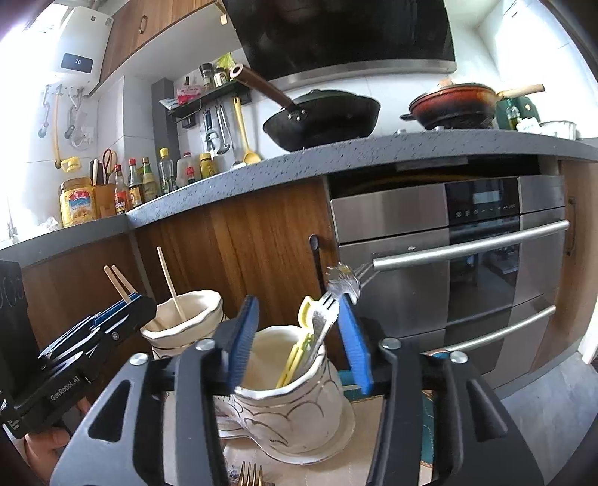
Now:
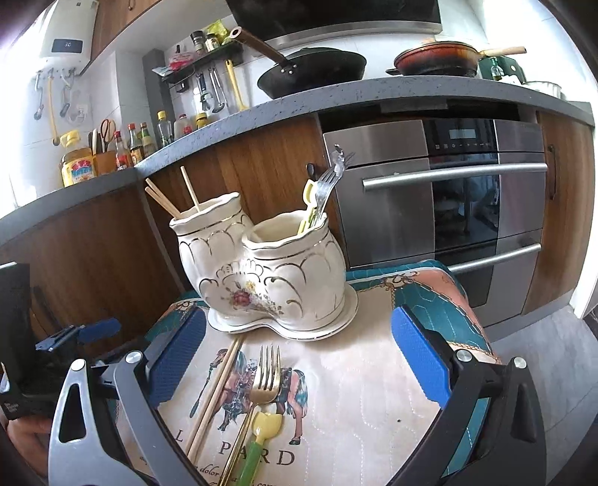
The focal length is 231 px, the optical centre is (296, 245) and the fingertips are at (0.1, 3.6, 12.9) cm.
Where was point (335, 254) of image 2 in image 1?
[333, 390]
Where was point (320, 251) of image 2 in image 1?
[311, 400]
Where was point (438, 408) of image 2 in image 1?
out of view
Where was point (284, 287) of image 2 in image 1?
[266, 430]
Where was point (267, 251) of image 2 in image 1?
[247, 399]
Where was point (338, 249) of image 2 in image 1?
[336, 384]
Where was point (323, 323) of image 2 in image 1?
[311, 448]
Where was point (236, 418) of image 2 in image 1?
out of view
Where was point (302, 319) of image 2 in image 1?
[288, 448]
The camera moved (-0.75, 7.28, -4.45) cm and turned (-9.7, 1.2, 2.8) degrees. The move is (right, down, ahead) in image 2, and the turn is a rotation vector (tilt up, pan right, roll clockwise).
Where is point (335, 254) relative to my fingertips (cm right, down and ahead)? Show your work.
Match in image 1: (333, 390)
Lens distortion: too large to triangulate
Depth ≈ 20.0 cm
Right of the camera = (x - centre x) × depth / focal length = (335 - 296) × 20.0 / 231 = 3.4 cm
Down from the camera = (y - centre y) × depth / focal length = (254 - 245) × 20.0 / 231 = 0.8 cm
From the fingertips = (right, down, depth) - fingertips = (3.4, 0.8, 20.0) - (0.1, 3.6, 12.9) = (3.3, -2.8, 7.1) cm
Between the fingers? no
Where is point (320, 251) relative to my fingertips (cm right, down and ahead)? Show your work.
Match in image 1: (311, 400)
Lens distortion: too large to triangulate
Depth ≈ 18.7 cm
Right of the camera = (x - centre x) × depth / focal length = (320 - 296) × 18.7 / 231 = 1.9 cm
Down from the camera = (y - centre y) × depth / focal length = (251 - 245) × 18.7 / 231 = 0.5 cm
From the fingertips = (right, down, depth) - fingertips = (1.9, 0.5, 18.7) - (0.1, 3.6, 12.9) = (1.8, -3.1, 5.8) cm
Between the fingers? no
